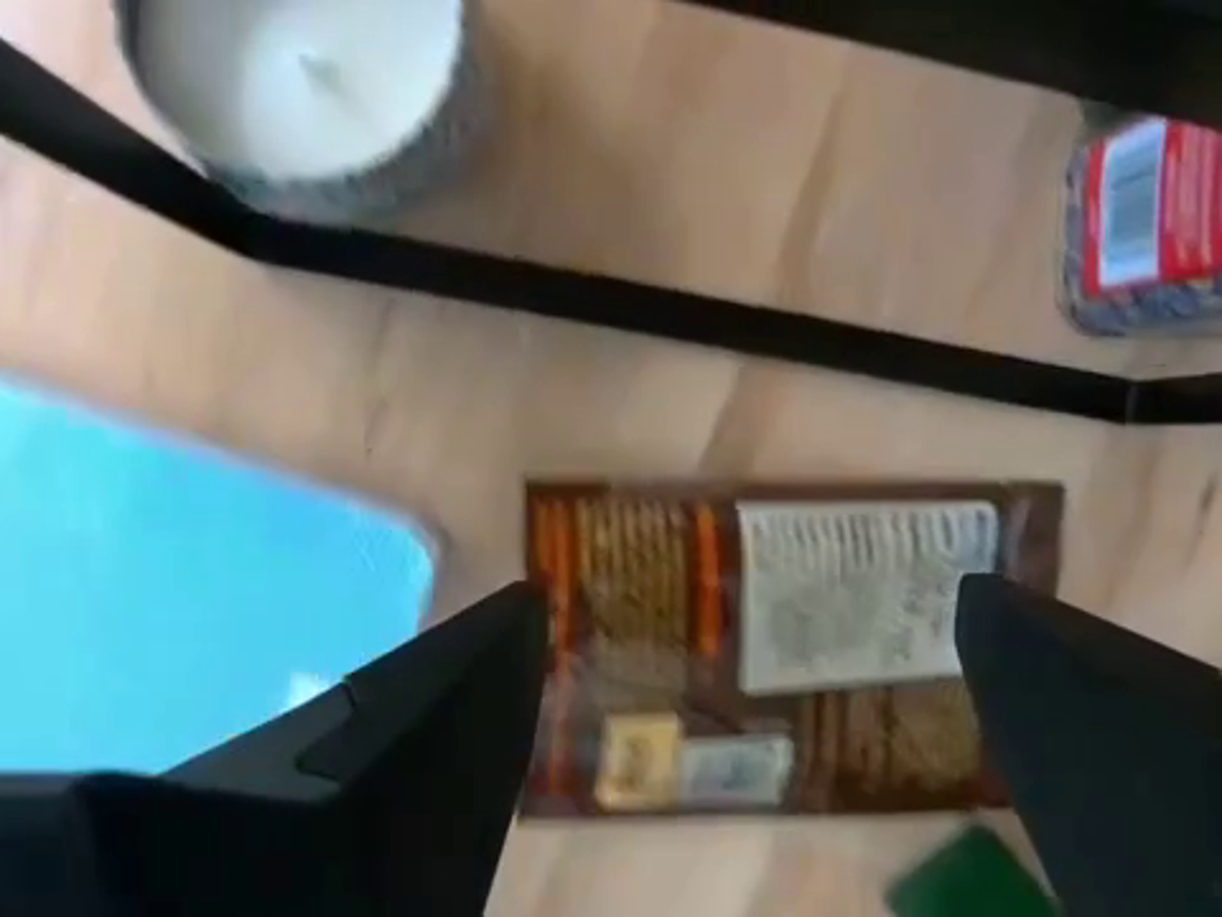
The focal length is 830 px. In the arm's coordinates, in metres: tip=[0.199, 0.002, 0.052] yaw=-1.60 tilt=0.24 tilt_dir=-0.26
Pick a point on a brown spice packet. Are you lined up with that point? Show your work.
Brown spice packet: pixel (785, 635)
Spot straight below the gripper: (716, 525)
Error right in the picture ≈ 0.015 m
Error up in the picture ≈ -0.024 m
Picture right, in the arm's axes = (cos(yaw), sin(yaw)) = (cos(-1.60), sin(-1.60)) = (-0.029, -1.000)
Picture up, in the arm's axes = (-sin(yaw), cos(yaw)) = (1.000, -0.029)
Move = error right × picture right + error up × picture up = 0.015 × (-0.029, -1.000) + (-0.024) × (1.000, -0.029) = (-0.024, -0.014) m
New position = tip + move = (0.199, 0.002) + (-0.024, -0.014) = (0.175, -0.012) m
Distance to move = √((-0.024)² + (-0.014)²) = 0.028 m
Lined up (within 0.02 m)? 0.028 ≥ 0.02, so no
